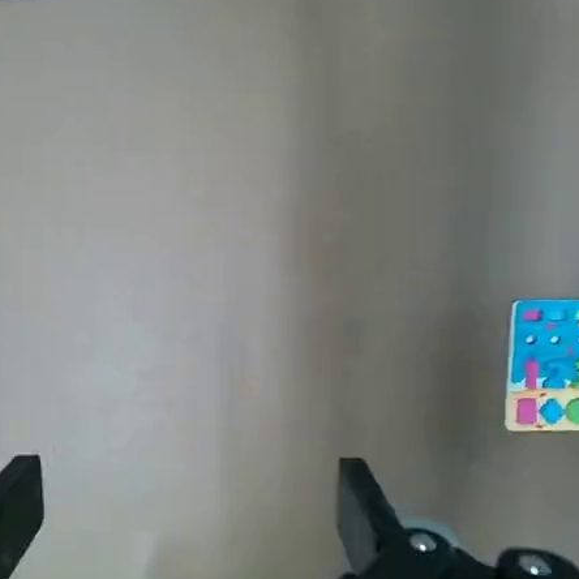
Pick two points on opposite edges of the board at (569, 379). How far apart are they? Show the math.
True size ≈ 17.7 cm
Edge pixels: (569, 300), (569, 430)
Size in the image = 430 - 300 = 130 px
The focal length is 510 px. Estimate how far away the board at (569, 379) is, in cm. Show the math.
Distance = focal length * true size / size in the image = 510 * 17.7 / 130 = 69.4 cm
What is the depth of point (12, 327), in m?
0.665
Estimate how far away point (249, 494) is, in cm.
69.0
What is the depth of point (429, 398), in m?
0.675
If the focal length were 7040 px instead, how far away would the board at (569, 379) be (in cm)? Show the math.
Distance = focal length * true size / size in the image = 7040 * 17.7 / 130 = 958.5 cm
